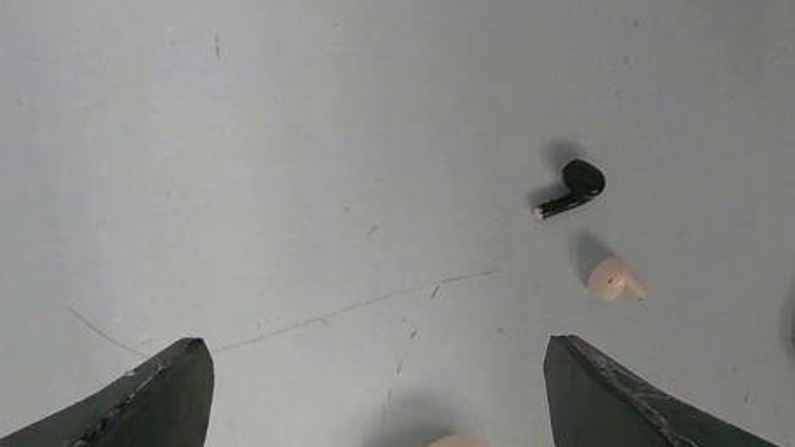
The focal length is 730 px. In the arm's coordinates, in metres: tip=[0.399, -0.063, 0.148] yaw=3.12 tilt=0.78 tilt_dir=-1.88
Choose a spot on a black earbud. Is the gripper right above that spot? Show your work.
Black earbud: pixel (585, 181)
Where the gripper would land: (283, 263)
Error right in the picture: about 0.125 m
Error up in the picture: about 0.031 m
Picture right, in the arm's axes = (cos(yaw), sin(yaw)) = (cos(3.12), sin(3.12)) = (-1.000, 0.022)
Picture up, in the arm's axes = (-sin(yaw), cos(yaw)) = (-0.022, -1.000)
Move = error right * picture right + error up * picture up = 0.125 * (-1.000, 0.022) + 0.031 * (-0.022, -1.000) = (-0.126, -0.028) m
New position = tip + move = (0.399, -0.063) + (-0.126, -0.028) = (0.273, -0.091) m
Distance to move = sqrt((-0.126)^2 + (-0.028)^2) = 0.129 m
Lined up (within 0.02 m)? 0.129 >= 0.02, so no
